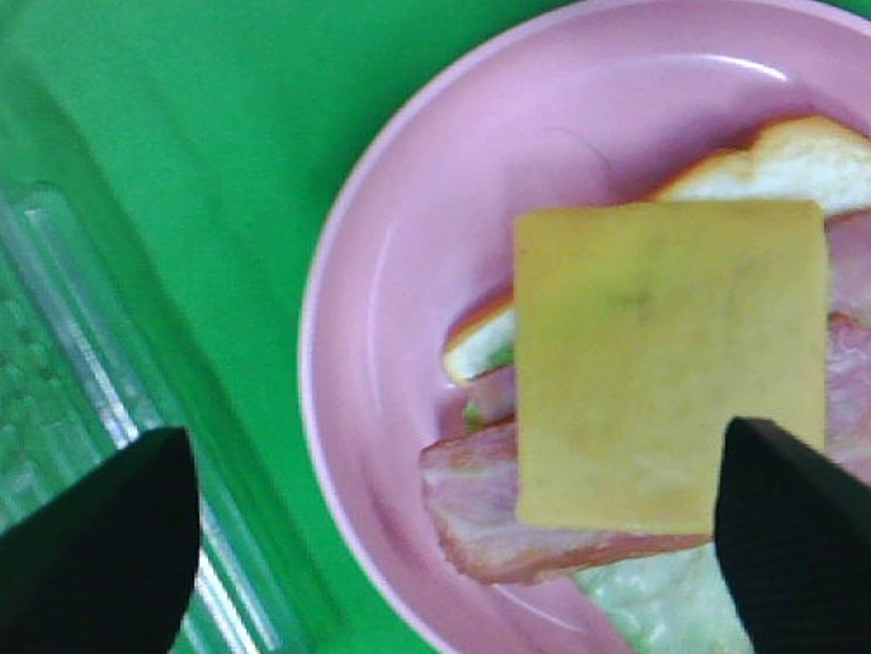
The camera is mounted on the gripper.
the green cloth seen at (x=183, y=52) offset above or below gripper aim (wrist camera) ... up 3.8 cm
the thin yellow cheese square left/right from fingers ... right 5.8 cm
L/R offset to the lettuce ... right 5.8 cm
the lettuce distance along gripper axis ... 7.8 cm
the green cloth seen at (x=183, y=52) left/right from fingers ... left 8.0 cm
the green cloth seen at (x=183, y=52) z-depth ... 26.2 cm
